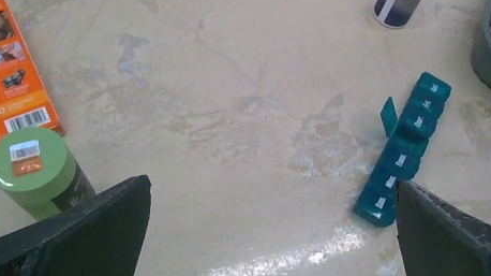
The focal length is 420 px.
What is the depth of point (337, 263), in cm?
39.4
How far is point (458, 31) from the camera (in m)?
0.586
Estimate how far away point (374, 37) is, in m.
0.551
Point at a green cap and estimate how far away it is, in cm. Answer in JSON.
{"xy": [33, 188], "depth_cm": 27.5}
